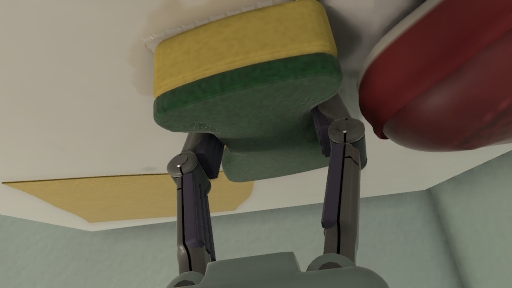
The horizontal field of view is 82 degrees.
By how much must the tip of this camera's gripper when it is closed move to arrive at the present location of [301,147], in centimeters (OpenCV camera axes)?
(1.7, 1.0, 0.9)

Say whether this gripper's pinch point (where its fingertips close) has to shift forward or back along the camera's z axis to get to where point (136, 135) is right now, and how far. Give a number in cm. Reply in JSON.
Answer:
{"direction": "forward", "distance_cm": 4.9}

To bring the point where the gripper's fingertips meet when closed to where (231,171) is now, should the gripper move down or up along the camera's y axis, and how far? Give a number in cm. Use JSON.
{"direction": "down", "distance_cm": 2.3}

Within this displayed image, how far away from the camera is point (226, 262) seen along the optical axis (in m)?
0.066

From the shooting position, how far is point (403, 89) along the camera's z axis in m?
0.089

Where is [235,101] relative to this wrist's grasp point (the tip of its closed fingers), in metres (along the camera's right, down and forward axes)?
(-0.010, -0.005, -0.035)

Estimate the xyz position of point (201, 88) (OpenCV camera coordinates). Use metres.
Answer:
(-0.017, -0.017, 0.091)

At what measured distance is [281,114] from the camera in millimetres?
105

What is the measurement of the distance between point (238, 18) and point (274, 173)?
91mm

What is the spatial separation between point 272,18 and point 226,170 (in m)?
0.085

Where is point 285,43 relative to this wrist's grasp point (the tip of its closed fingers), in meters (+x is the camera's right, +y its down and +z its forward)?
(0.005, -0.022, -0.039)

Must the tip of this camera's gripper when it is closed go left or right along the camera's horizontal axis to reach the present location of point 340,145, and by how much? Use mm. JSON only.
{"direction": "right", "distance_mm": 23}

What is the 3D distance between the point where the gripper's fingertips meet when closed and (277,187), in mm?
225

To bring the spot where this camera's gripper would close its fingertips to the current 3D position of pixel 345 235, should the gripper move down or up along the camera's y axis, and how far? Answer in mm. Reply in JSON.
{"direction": "down", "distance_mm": 31}

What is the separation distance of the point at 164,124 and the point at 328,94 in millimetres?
56

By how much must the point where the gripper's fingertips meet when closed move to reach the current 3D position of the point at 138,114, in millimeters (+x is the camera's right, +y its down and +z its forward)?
(-65, -7, 26)

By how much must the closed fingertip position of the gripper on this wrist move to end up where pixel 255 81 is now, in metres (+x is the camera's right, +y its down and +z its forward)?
(-0.004, -0.010, -0.042)

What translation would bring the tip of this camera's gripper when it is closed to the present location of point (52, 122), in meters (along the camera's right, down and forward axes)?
(-0.108, -0.002, 0.023)

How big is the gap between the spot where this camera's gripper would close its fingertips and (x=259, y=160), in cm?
2.4

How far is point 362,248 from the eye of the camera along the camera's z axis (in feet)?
1.625
